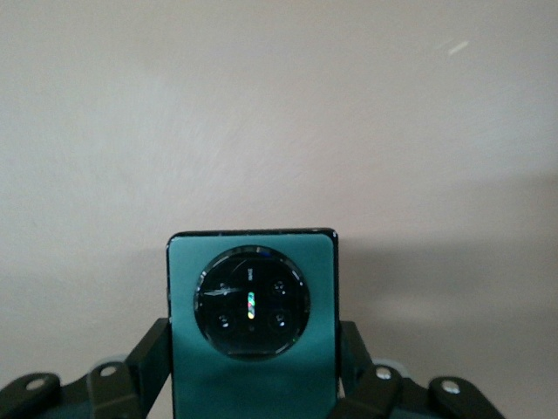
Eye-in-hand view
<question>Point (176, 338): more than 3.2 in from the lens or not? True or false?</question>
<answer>True.</answer>
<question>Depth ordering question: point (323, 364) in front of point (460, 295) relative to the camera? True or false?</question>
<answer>True.</answer>
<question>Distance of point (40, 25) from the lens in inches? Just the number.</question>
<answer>8.3</answer>
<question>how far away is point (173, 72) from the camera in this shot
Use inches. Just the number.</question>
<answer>8.3</answer>
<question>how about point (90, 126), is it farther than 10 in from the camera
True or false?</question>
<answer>False.</answer>
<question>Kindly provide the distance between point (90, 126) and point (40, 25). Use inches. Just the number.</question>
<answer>2.8</answer>
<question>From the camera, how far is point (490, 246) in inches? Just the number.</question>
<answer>8.2</answer>
